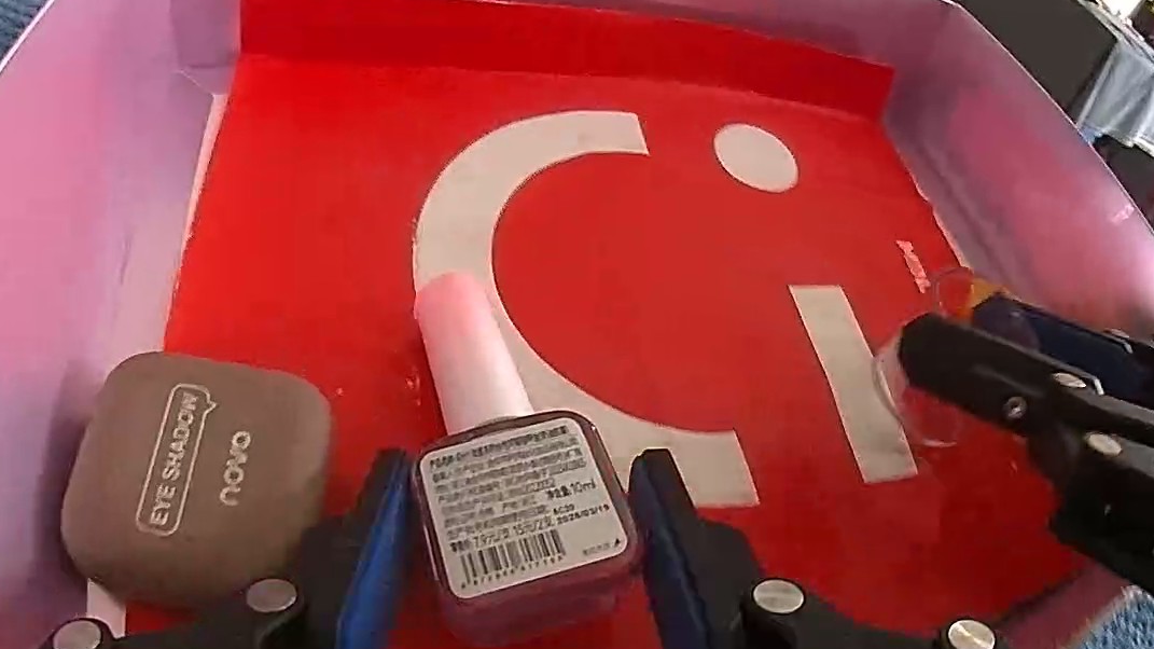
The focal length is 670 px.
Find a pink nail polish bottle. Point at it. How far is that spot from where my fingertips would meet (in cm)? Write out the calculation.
Where the fingertips would meet: pixel (518, 474), depth ≈ 13.1 cm
Pink nail polish bottle: pixel (523, 505), depth ≈ 10.5 cm
Forward = object depth − fingertip depth = 10.5 − 13.1 = -2.6 cm
Right of the fingertips ≈ 0.1 cm
Down from the fingertips ≈ -0.2 cm
Distance = √(forward² + right² + down²) = √((-2.6)² + 0.1² + (-0.2)²) = 2.6 cm
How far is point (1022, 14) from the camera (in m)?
0.900
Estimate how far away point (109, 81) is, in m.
0.137
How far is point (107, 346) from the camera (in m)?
0.131
